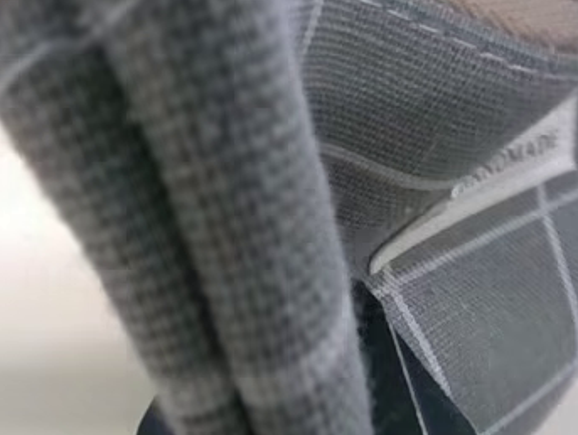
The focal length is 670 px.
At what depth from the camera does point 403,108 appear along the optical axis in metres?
0.09

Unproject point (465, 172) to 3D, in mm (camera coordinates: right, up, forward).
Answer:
(25, 6, 99)

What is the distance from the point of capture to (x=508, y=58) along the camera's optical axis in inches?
3.34

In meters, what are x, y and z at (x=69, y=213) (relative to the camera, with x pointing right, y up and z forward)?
(-0.018, 0.000, 0.053)

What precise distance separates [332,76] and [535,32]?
2.6cm

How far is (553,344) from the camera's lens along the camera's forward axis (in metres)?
0.13

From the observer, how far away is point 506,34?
3.26 inches

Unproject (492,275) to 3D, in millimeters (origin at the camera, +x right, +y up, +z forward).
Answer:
(34, -10, 115)

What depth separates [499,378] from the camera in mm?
116

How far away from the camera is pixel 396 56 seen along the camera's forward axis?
80mm

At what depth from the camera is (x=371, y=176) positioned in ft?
0.31

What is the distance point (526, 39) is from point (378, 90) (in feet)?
0.06

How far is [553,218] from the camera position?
0.12 m

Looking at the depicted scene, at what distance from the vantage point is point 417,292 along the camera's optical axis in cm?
10.7
